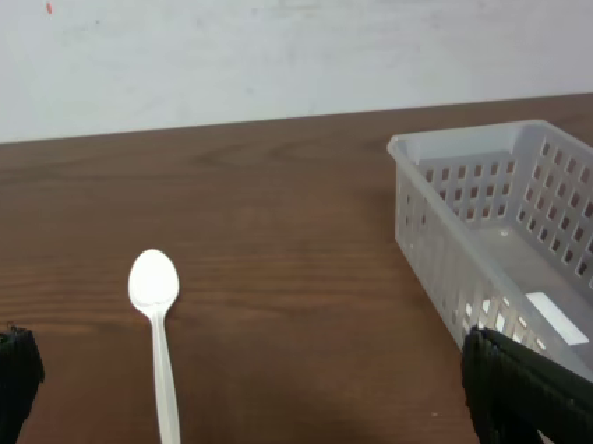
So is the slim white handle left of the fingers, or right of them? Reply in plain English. The lateral correction needed for the slim white handle is to the left.
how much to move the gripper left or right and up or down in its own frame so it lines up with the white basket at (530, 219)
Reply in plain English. Aligning the claw with the white basket at (530, 219) in the tool frame takes 8.9 in right and 4.1 in down.
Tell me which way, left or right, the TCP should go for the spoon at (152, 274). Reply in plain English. To reach the spoon at (152, 274), the hand has to go left.
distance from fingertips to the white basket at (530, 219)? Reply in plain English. The gap between the jaw tips and the white basket is about 13.7 in.
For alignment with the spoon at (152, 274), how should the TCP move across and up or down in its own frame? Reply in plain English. To center the spoon at (152, 274) on the tool axis, the gripper moves 2.9 in left and 5.6 in down.
